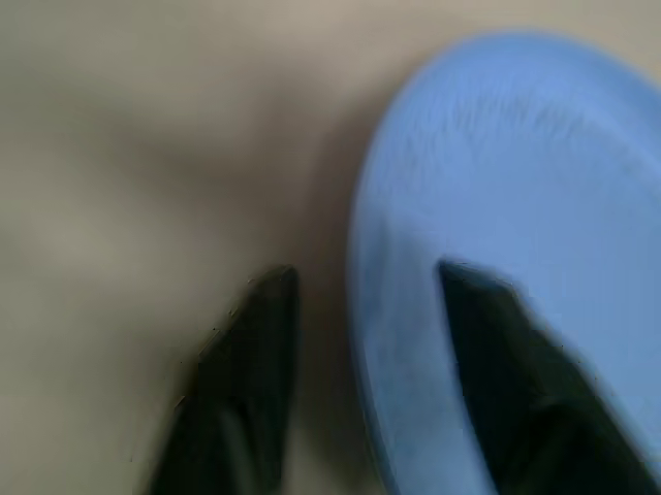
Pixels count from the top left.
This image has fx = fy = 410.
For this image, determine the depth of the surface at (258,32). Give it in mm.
I'd estimate 131mm.
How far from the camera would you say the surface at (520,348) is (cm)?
The depth is 6.7cm.
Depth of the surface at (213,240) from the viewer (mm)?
105mm.
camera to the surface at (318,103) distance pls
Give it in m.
Roughly 0.129m.
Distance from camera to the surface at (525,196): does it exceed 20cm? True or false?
False
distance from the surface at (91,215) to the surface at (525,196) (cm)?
It comes to 14.6cm.
